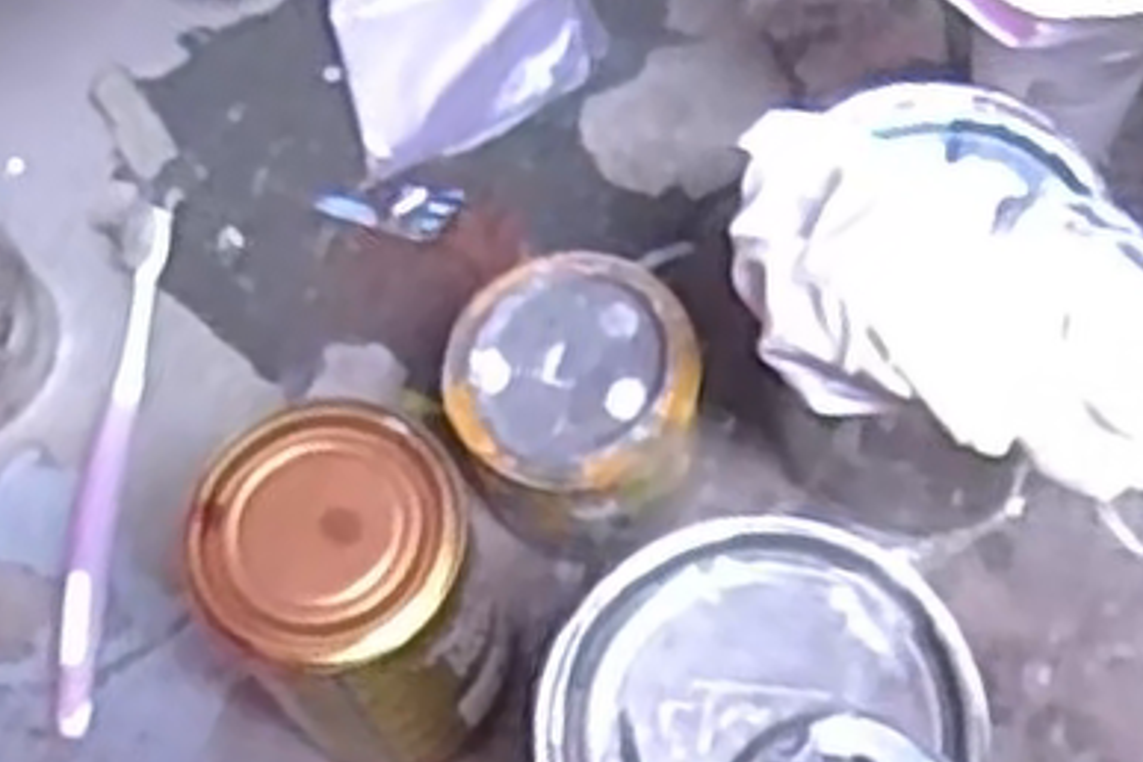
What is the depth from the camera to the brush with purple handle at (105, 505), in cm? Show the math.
Opposite edges: (152, 203), (61, 737)
Physical size across the view ≈ 18.0 cm
Apparent size = sqrt((152 - 61)^2 + (737 - 203)^2) = 542 px
Focal length ≈ 1940 px
Depth = focal length * physical size / apparent size = 1940 * 18.0 / 542 = 64.4 cm
